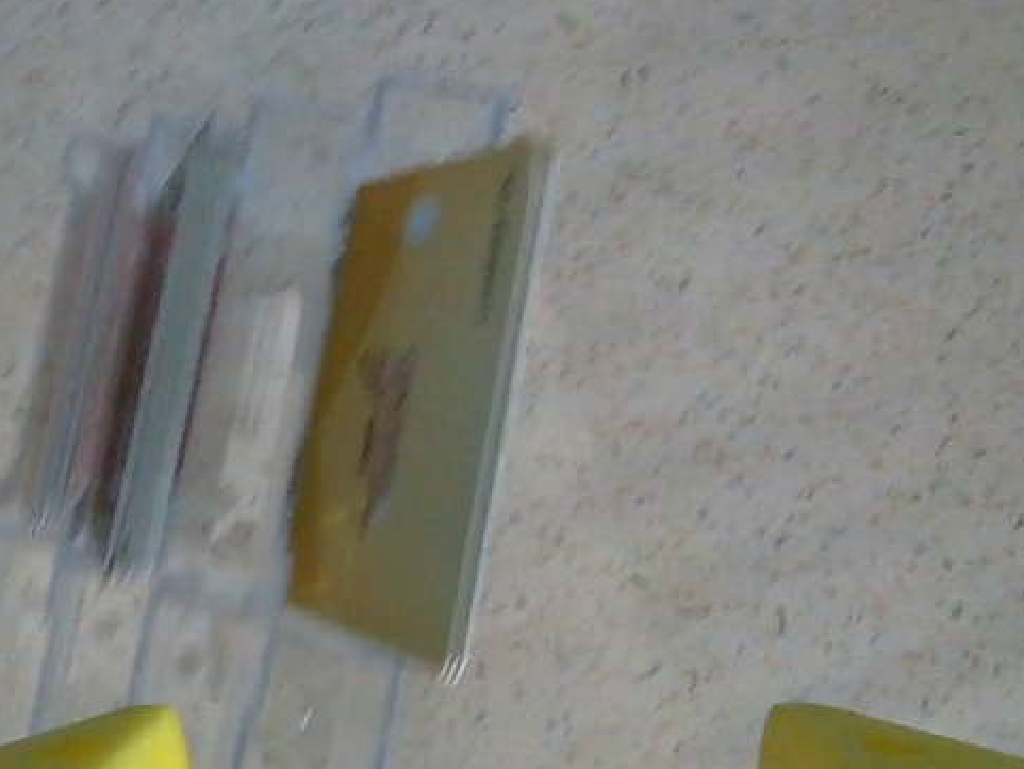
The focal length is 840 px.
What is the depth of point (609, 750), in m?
0.243
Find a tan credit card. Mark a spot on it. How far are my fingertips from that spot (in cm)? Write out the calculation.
Where the fingertips would meet: pixel (473, 746), depth ≈ 9.3 cm
Tan credit card: pixel (422, 348), depth ≈ 15.0 cm
Forward = object depth − fingertip depth = 15.0 − 9.3 = 5.7 cm
Right of the fingertips ≈ -0.8 cm
Down from the fingertips ≈ -5.0 cm
Total distance = √(forward² + right² + down²) = √(5.7² + (-0.8)² + (-5.0)²) = 7.6 cm
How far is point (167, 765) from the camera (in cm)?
8.9
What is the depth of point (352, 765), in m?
0.233
